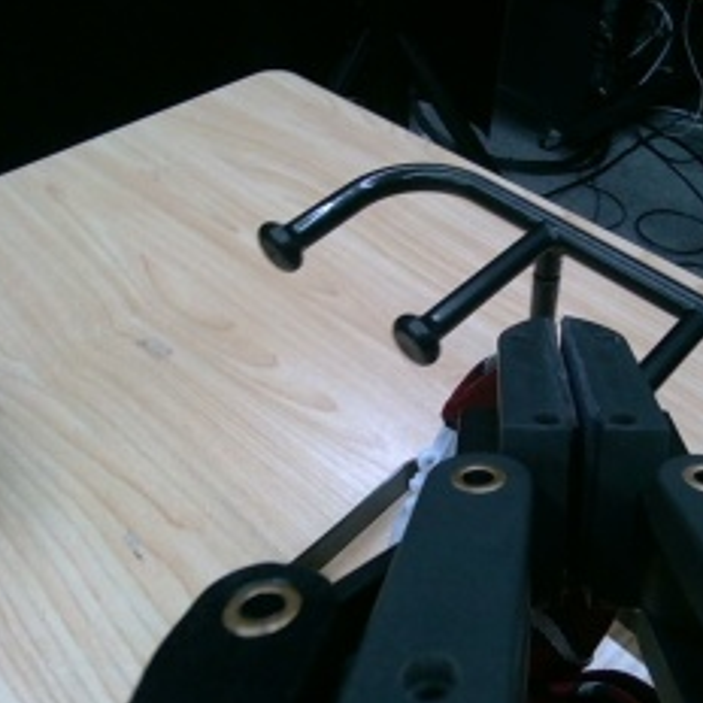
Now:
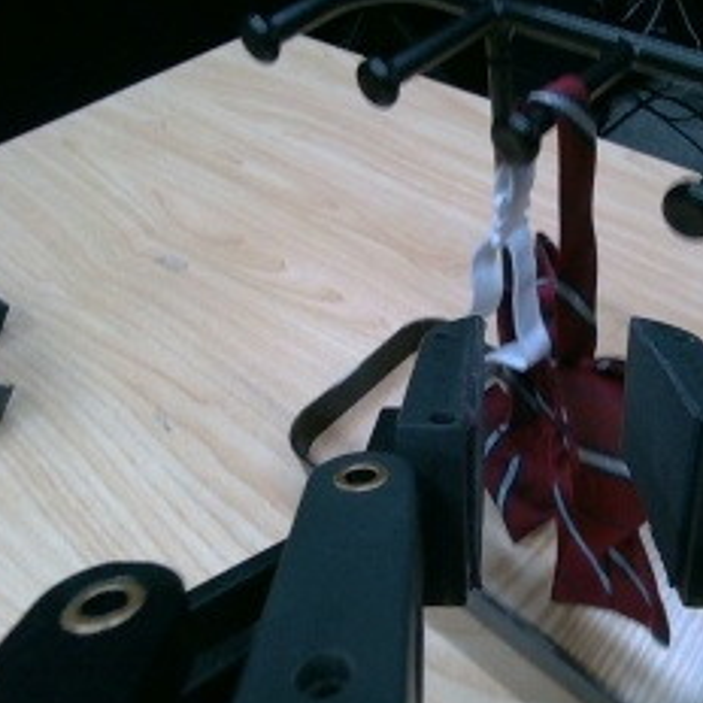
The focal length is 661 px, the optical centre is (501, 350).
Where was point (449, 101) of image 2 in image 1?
hidden
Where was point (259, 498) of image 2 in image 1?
hidden
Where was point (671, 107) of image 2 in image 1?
[671, 148]
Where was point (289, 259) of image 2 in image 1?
[281, 353]
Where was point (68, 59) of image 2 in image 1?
[59, 68]
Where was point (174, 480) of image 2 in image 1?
[141, 623]
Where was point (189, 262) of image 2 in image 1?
[174, 347]
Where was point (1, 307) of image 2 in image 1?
out of view
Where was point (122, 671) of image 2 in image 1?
on the gripper
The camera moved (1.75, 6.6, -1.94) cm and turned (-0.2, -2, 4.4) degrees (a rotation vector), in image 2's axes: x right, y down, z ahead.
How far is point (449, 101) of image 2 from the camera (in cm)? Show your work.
Match in image 1: hidden, so can't triangulate
Estimated depth ≈ 53.4 cm
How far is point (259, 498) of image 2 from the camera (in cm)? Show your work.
Match in image 1: hidden, so can't triangulate
Estimated depth ≈ 29.6 cm
